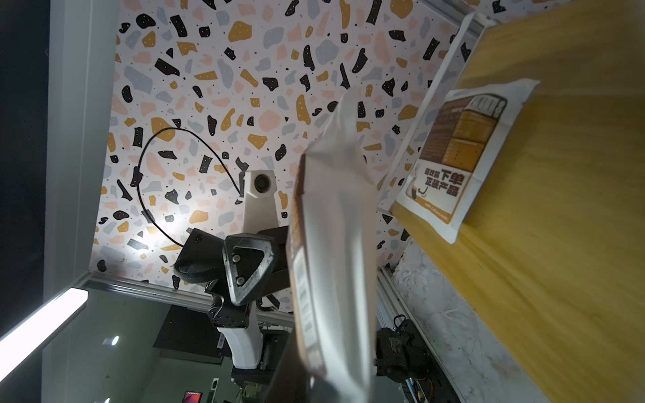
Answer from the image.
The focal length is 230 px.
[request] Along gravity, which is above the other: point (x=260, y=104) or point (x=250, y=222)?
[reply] point (x=260, y=104)
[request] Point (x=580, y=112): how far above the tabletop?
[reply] approx. 0.0 cm
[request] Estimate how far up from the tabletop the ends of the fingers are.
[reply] approx. 11.8 cm
